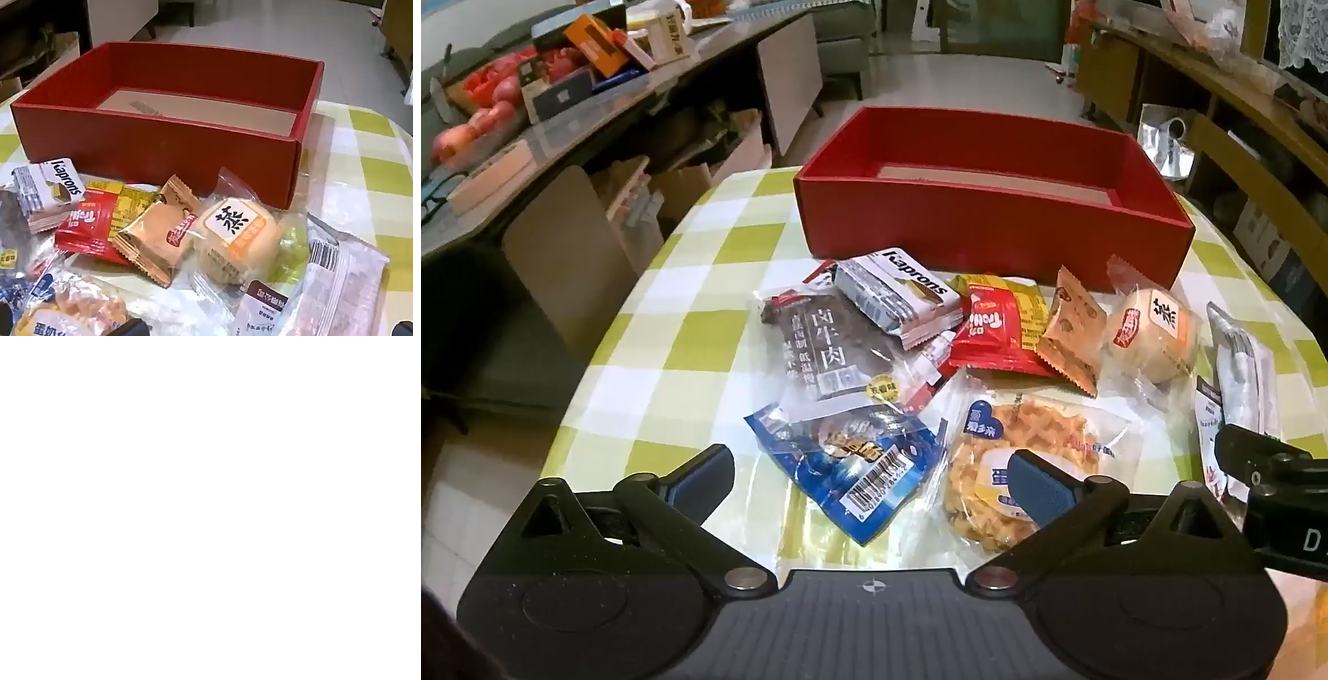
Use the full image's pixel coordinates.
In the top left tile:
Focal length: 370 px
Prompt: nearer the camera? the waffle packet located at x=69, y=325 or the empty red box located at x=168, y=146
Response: waffle packet

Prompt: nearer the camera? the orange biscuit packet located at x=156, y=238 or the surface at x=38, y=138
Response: orange biscuit packet located at x=156, y=238

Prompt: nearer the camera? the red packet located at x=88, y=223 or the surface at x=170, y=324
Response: surface at x=170, y=324

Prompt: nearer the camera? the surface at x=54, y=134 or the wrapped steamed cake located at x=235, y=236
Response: wrapped steamed cake located at x=235, y=236

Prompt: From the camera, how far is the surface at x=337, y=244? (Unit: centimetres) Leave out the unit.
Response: 22.5

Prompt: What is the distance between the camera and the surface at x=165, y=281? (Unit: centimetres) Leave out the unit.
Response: 25.0

